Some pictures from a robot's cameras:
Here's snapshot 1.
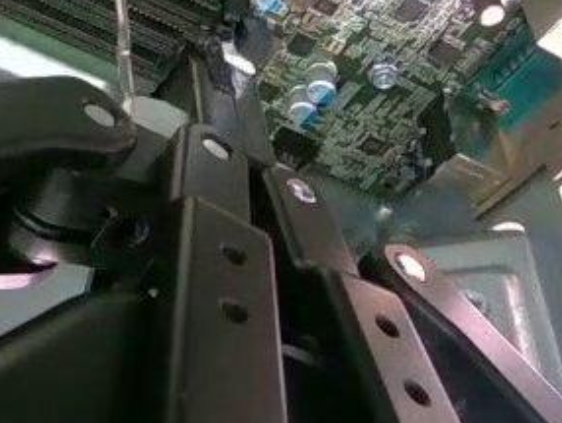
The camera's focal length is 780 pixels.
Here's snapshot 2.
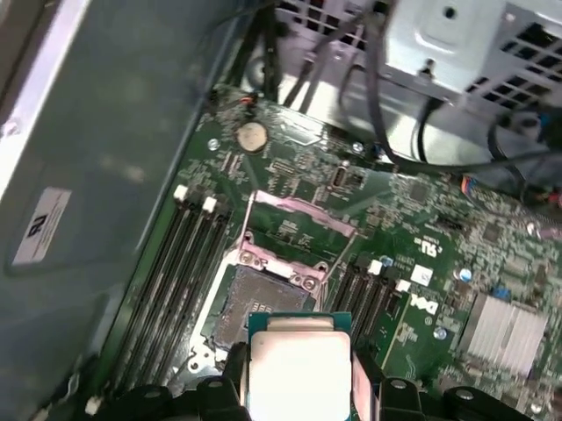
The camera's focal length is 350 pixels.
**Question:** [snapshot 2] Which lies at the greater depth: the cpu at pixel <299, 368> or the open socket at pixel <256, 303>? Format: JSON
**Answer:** {"result": "open socket"}

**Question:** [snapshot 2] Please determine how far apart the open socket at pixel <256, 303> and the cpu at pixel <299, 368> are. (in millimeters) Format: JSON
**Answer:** {"result_mm": 95}

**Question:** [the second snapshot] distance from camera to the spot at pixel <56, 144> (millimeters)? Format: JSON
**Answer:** {"result_mm": 114}

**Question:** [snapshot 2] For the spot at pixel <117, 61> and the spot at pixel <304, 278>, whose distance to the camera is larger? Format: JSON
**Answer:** {"result": "spot at pixel <304, 278>"}

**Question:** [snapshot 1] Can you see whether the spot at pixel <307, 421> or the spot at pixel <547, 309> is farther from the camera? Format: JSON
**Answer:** {"result": "spot at pixel <547, 309>"}

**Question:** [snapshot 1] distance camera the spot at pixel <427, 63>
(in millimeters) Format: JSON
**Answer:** {"result_mm": 219}

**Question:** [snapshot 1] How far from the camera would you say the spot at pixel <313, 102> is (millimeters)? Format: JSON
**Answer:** {"result_mm": 220}

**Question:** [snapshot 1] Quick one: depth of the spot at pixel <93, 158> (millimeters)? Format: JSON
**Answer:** {"result_mm": 105}

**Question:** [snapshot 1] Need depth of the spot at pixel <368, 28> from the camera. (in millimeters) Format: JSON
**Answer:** {"result_mm": 210}

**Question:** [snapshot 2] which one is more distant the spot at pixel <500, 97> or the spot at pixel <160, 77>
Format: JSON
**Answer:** {"result": "spot at pixel <500, 97>"}

